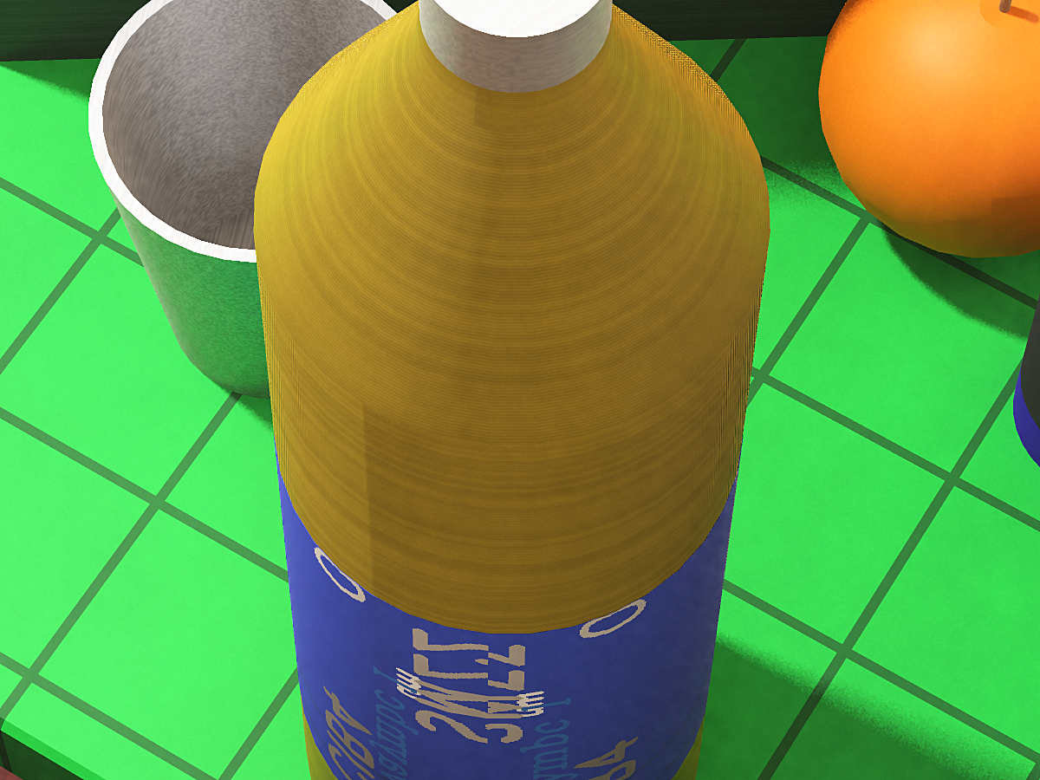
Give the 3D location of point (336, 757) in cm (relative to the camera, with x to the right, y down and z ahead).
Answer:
(-3.8, 7.6, 81.1)

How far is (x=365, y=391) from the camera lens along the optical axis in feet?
2.117

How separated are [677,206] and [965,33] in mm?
255

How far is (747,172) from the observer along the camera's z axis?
659mm

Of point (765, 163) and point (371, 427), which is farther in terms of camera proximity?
point (765, 163)

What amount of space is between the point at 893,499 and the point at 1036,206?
0.075 meters

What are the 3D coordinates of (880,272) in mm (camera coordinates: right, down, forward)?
(85, -28, 925)

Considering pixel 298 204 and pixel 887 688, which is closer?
pixel 298 204

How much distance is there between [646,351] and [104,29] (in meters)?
0.332

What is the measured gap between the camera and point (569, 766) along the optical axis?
774mm

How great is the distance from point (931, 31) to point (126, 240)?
19.8 cm

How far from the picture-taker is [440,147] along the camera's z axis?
615 millimetres

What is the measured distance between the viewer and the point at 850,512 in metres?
0.896

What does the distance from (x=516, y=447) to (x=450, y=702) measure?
0.365 feet

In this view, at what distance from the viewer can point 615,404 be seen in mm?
643

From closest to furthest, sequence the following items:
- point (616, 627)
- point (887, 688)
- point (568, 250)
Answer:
point (568, 250)
point (616, 627)
point (887, 688)

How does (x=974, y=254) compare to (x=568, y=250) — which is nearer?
(x=568, y=250)

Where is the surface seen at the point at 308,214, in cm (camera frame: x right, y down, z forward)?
(-3.5, -2.9, 64.4)

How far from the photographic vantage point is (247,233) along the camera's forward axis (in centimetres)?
92.4

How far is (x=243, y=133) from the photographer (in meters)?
0.904

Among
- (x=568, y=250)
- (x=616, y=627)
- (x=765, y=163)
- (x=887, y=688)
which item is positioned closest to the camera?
(x=568, y=250)

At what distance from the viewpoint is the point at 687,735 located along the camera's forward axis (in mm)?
813

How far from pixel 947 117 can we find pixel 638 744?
175 mm
